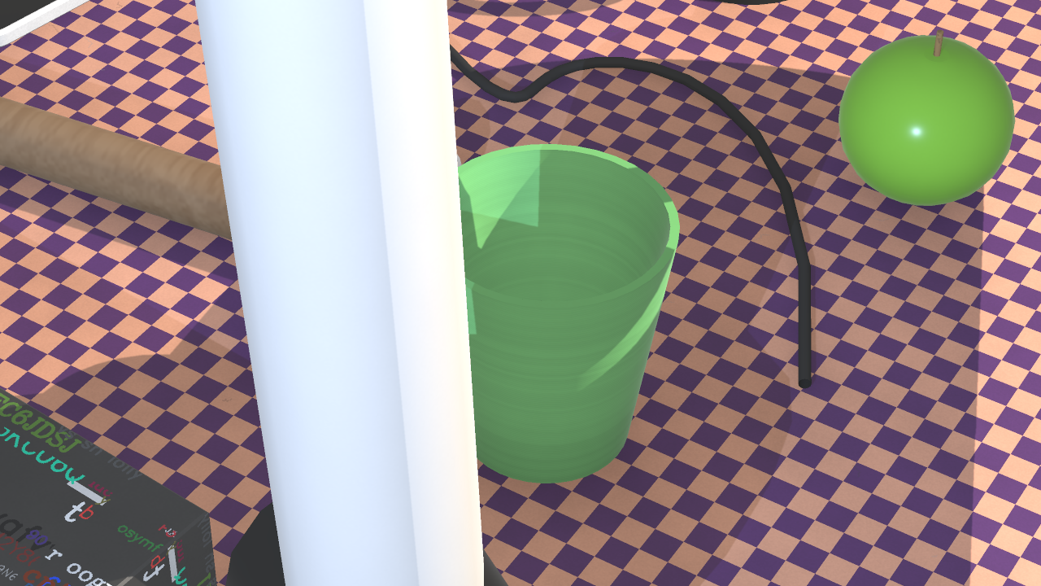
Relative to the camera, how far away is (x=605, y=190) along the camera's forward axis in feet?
2.47

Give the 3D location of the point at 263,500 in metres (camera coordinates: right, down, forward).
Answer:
(-0.084, 0.068, 0.751)

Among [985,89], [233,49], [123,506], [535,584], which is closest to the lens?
[233,49]

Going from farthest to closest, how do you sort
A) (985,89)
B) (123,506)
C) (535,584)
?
1. (985,89)
2. (535,584)
3. (123,506)

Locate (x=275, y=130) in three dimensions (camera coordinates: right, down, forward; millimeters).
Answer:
(-48, -32, 447)

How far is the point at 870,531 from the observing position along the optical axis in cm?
74.5

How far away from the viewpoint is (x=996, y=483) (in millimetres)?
762

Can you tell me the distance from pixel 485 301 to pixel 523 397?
0.04m

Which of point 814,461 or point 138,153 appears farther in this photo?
point 138,153

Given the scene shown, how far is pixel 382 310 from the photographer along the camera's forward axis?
1.573 feet

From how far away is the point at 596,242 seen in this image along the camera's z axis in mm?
766

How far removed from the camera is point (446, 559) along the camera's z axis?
540 millimetres

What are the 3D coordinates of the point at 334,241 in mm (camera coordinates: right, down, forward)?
(-37, -10, 464)

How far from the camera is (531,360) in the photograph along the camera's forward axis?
71.2cm

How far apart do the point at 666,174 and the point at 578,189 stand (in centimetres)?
13.3

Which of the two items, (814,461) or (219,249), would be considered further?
(219,249)

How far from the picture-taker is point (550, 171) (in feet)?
2.48

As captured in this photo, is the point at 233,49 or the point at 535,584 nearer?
the point at 233,49

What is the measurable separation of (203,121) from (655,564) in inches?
11.27

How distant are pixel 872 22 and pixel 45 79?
34.2 cm

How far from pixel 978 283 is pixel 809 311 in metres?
0.07

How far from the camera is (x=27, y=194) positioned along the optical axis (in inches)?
34.28

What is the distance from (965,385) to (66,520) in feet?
1.04
